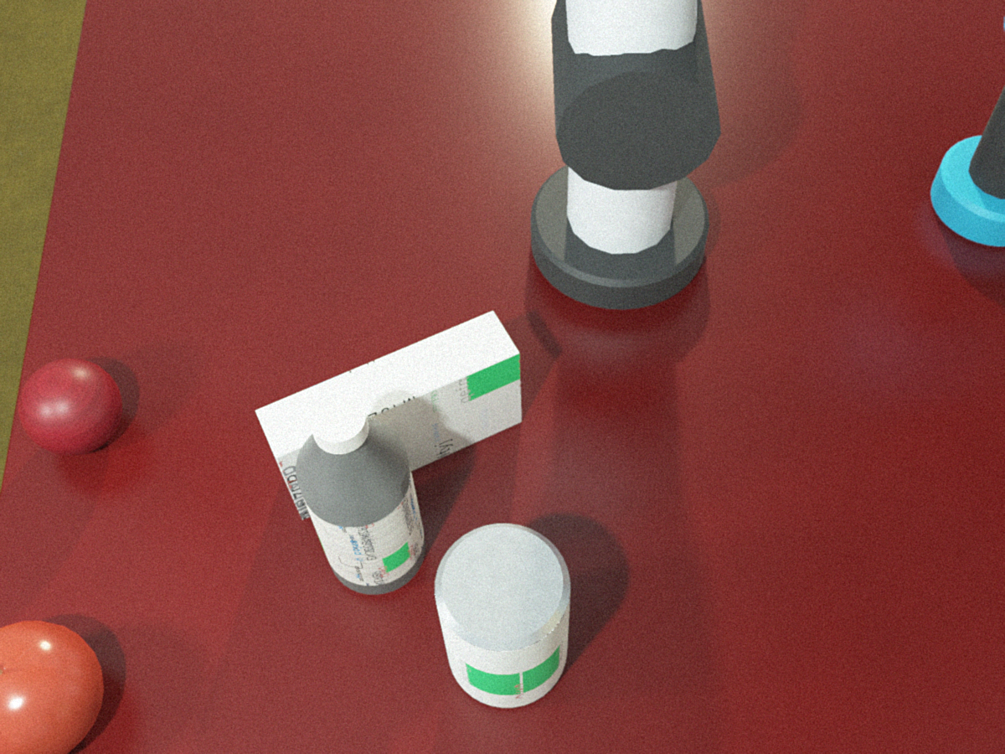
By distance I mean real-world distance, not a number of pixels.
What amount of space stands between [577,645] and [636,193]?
1.009 ft

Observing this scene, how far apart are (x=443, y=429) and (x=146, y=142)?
41.2cm

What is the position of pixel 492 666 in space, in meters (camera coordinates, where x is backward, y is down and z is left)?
(-0.602, 0.159, 0.005)

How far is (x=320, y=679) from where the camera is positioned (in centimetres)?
68.3

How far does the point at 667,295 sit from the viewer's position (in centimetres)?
82.6

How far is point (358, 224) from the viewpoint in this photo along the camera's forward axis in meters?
0.885

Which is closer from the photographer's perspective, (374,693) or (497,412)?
(374,693)

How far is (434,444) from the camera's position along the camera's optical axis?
0.746 meters

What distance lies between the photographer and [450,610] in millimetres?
589

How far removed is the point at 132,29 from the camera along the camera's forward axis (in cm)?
102.4

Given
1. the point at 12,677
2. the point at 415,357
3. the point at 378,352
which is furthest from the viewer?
the point at 378,352

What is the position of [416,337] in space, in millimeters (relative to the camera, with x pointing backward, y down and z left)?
(-823, -30, 64)

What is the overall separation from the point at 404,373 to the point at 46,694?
0.277 meters

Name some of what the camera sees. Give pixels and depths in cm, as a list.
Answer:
- box (415, 396): 69.0 cm
- bottle (361, 497): 61.0 cm

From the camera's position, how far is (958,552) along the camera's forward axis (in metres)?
0.716

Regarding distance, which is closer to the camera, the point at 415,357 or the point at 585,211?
the point at 415,357

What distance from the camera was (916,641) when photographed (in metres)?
0.684

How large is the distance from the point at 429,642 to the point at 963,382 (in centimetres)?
42.1
